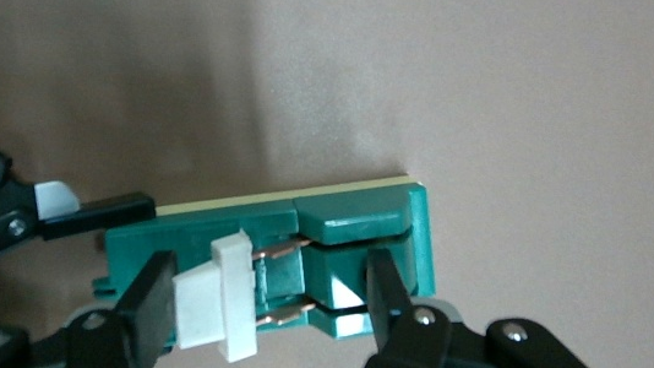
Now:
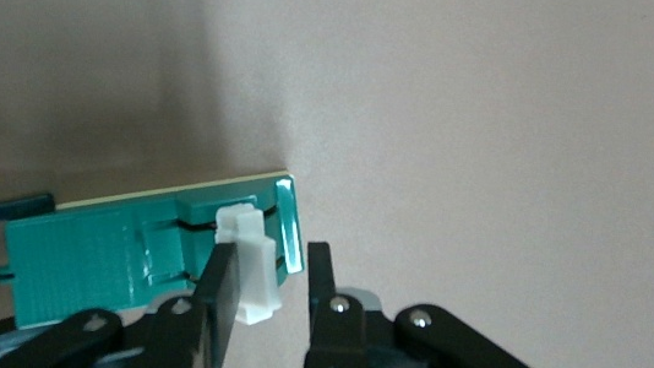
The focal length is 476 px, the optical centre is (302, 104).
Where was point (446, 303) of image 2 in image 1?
[580, 332]
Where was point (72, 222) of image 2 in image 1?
[178, 234]
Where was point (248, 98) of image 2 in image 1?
[367, 92]
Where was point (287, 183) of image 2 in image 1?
[419, 194]
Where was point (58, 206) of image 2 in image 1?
[158, 211]
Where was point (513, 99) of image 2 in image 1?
out of view
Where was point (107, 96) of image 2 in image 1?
[209, 86]
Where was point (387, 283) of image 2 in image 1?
[515, 307]
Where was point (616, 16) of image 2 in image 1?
out of view
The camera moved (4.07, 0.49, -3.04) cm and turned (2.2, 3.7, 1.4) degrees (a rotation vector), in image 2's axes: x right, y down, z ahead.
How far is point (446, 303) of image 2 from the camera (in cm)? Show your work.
Match in image 1: (580, 332)
Lens distortion: small
Corrected for the turn = (580, 332) rotated by (-2.2, -3.7, -1.4) degrees = (550, 340)
Shift in x = 550 - 446 = 104 px
Pixels from centre = 550 - 302 = 248 px
Depth = (focal length * move right - pixels from centre * move ahead) / shift = (476 * 4.07 - 248 * (-3.04)) / 104 = (1937.32 - (-753.92)) / 104 = 2691.24 / 104 = 25.9 cm
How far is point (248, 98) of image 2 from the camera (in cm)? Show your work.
Match in image 1: (367, 92)
Lens distortion: small
Corrected for the turn = (367, 92) rotated by (-2.2, -3.7, -1.4) degrees = (336, 109)
Shift in x = 336 - 248 = 88 px
Pixels from centre = 336 - 302 = 34 px
Depth = (focal length * move right - pixels from centre * move ahead) / shift = (476 * 4.07 - 34 * (-3.04)) / 88 = (1937.32 - (-103.36)) / 88 = 2040.68 / 88 = 23.2 cm
